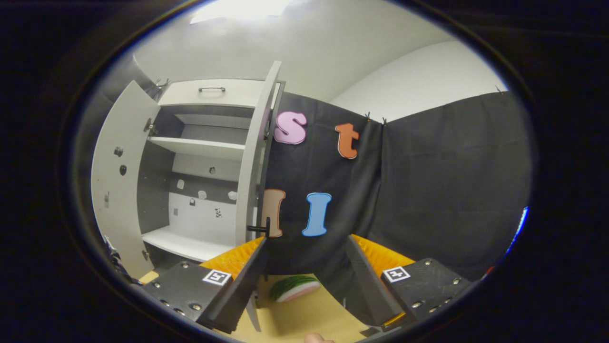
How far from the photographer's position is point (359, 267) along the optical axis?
3.81 inches

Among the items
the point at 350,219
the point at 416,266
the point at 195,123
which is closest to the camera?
the point at 416,266

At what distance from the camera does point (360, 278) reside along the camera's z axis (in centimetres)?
8.9

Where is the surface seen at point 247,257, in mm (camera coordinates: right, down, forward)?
(-49, 79, 106)

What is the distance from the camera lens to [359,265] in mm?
99

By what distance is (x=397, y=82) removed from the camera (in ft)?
3.382

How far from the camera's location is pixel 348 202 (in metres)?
0.954

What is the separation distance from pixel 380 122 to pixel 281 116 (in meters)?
0.898

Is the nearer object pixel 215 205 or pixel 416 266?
pixel 416 266

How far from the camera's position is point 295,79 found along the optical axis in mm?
1793

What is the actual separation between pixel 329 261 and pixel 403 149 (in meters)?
1.032

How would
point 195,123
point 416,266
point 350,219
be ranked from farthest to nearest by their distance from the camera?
point 350,219 > point 195,123 > point 416,266

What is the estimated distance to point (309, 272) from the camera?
2.886 ft

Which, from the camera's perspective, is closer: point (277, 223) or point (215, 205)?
point (215, 205)

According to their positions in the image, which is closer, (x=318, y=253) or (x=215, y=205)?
(x=215, y=205)

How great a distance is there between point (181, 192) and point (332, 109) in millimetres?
1117

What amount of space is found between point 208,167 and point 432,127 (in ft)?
4.360

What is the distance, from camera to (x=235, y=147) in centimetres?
42.9

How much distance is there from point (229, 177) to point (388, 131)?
3.813 ft

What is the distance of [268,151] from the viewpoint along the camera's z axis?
17.84 inches

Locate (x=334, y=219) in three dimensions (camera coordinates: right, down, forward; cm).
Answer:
(18.7, 33.2, 93.7)

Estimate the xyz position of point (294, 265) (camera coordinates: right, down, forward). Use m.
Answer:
(-0.071, 0.685, 0.855)

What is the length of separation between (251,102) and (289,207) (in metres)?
0.646
